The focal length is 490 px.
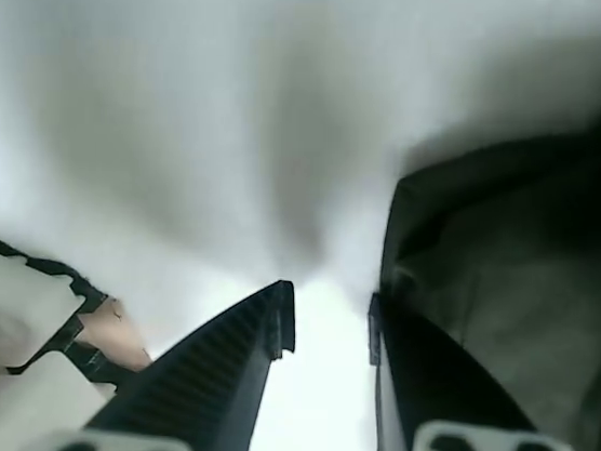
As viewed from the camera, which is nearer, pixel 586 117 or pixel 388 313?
pixel 586 117

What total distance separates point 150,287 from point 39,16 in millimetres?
70

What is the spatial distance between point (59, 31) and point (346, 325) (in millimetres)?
92

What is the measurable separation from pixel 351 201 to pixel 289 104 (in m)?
0.02

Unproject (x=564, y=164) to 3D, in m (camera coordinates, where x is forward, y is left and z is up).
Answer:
(0.086, -0.048, 0.011)

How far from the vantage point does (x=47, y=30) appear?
105 mm

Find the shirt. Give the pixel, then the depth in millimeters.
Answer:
[505,261], 99 millimeters

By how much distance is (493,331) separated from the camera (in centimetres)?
10.8

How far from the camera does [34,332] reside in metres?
0.14

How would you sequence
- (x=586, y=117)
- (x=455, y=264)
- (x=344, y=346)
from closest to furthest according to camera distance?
(x=586, y=117) → (x=455, y=264) → (x=344, y=346)

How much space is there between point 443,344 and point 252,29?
0.07 metres

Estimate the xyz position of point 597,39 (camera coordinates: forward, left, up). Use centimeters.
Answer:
(7.4, -4.6, 2.9)

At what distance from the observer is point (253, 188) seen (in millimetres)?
109

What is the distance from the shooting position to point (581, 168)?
0.09 m

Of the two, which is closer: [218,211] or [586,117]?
[586,117]

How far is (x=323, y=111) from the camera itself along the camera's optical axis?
0.10 meters

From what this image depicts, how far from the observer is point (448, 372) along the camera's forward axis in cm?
9.1

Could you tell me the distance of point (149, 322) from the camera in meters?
0.15
